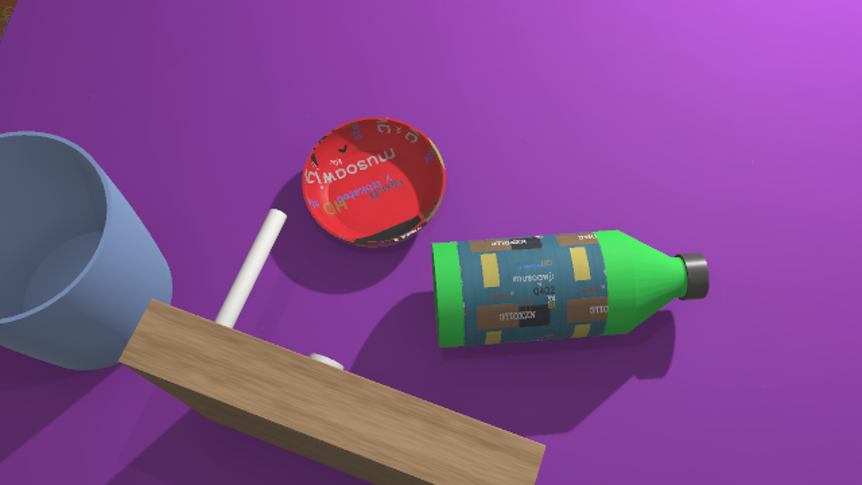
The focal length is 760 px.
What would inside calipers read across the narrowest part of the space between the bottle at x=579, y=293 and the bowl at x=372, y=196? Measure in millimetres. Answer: 18
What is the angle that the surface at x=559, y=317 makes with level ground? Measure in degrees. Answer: 54
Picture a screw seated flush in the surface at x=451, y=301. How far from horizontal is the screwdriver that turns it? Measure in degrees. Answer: 64
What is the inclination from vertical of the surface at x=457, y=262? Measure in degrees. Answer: 73
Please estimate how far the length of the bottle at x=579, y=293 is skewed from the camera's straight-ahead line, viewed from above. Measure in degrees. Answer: 86
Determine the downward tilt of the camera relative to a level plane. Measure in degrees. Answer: 67
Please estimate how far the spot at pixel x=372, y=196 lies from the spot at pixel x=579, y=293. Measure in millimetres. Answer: 169
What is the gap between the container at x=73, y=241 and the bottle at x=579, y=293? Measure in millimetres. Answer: 174
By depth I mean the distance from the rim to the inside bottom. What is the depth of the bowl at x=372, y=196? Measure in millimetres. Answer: 20
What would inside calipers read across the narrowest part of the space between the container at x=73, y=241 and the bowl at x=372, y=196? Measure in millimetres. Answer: 101
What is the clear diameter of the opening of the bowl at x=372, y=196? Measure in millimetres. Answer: 96
